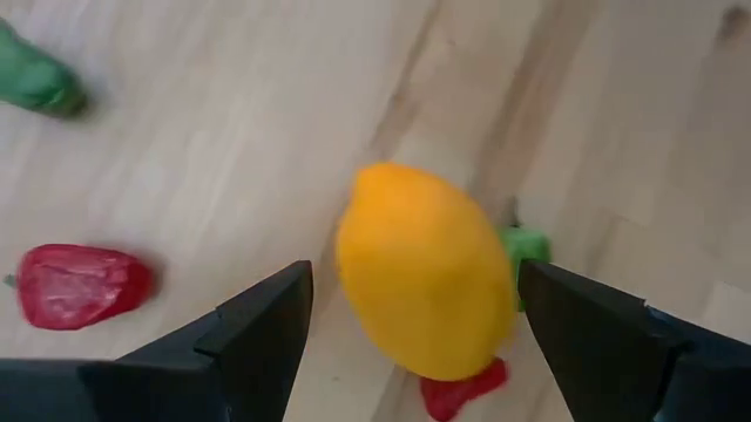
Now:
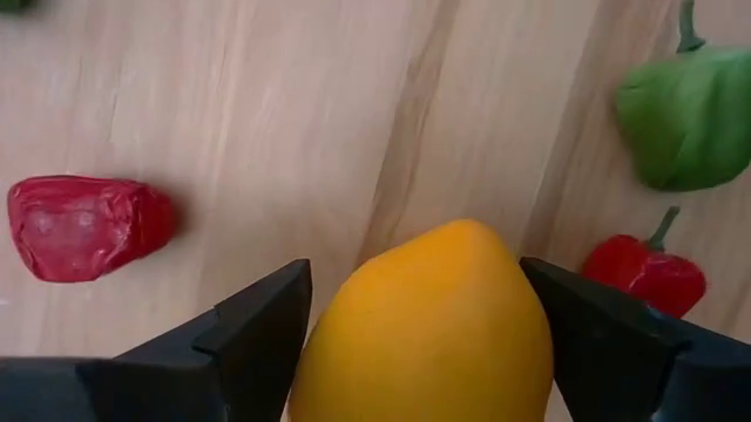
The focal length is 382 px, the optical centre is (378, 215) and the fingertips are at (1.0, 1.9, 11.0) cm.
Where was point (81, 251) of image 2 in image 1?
[77, 304]
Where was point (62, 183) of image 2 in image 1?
[71, 252]
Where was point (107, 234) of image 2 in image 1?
[101, 291]
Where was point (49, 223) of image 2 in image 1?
[55, 281]
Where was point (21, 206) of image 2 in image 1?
[33, 268]
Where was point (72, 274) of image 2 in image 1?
[61, 322]
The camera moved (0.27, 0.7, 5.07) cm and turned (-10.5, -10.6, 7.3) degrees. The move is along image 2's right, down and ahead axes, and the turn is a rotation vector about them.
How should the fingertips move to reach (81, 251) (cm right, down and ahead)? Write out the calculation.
Match in image 1: (77, 304)
Lens distortion: small
Without the rotation = (77, 304) rotated by (10.5, 10.6, -7.3) degrees = (192, 255)
Disparity in x = 192 - 81 = 111 px
Pixels from centre = 192 - 378 = -186 px
Depth = (focal length × move right - pixels from centre × move ahead) / disparity = (382 × 0.27 - (-186) × 5.07) / 111 = (103.14 - (-943.02)) / 111 = 1046.16 / 111 = 9.4 cm
Right of the camera = (x - centre x) × depth / focal length = (81 - 378) × 9.4 / 382 = -7.3 cm
Down from the camera = (y - centre y) × depth / focal length = (251 - 215) × 9.4 / 382 = 0.9 cm
From the fingertips = (right, down, depth) - fingertips = (-7.3, 0.9, 9.4) - (1.0, 1.9, 11.0) = (-8.3, -1.0, -1.6) cm
Between the fingers? no
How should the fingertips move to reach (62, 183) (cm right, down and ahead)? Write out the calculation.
Match in image 1: (71, 252)
Lens distortion: small
Without the rotation = (71, 252) rotated by (10.5, 10.6, -7.3) degrees = (177, 211)
Disparity in x = 177 - 62 = 115 px
Pixels from centre = 177 - 378 = -201 px
Depth = (focal length × move right - pixels from centre × move ahead) / disparity = (382 × 0.27 - (-201) × 5.07) / 115 = (103.14 - (-1019.07)) / 115 = 1122.21 / 115 = 9.8 cm
Right of the camera = (x - centre x) × depth / focal length = (62 - 378) × 9.8 / 382 = -8.1 cm
Down from the camera = (y - centre y) × depth / focal length = (183 - 215) × 9.8 / 382 = -0.8 cm
From the fingertips = (right, down, depth) - fingertips = (-8.1, -0.8, 9.8) - (1.0, 1.9, 11.0) = (-9.1, -2.7, -1.2) cm
Between the fingers? no
